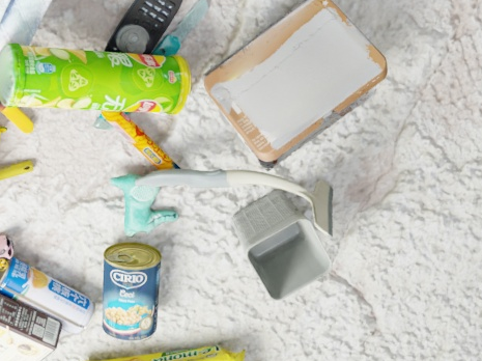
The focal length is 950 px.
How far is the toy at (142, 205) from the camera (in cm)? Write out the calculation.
Edge pixels: (130, 174), (146, 232)
Actual size ≈ 7.8 cm
Size in the image = √((146 - 130)² + (232 - 174)²) = 60 px
Depth = focal length · actual size / size in the image = 950 · 7.8 / 60 = 123.5 cm
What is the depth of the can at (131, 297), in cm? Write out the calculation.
Edge pixels: (132, 242), (129, 340)
Actual size ≈ 12.8 cm
Size in the image = √((132 - 129)² + (340 - 242)²) = 98 px
Depth = focal length · actual size / size in the image = 950 · 12.8 / 98 = 124.1 cm
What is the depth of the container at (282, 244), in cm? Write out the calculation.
Edge pixels: (260, 198), (309, 283)
Actual size ≈ 12.7 cm
Size in the image = √((309 - 260)² + (283 - 198)²) = 98 px
Depth = focal length · actual size / size in the image = 950 · 12.7 / 98 = 123.1 cm
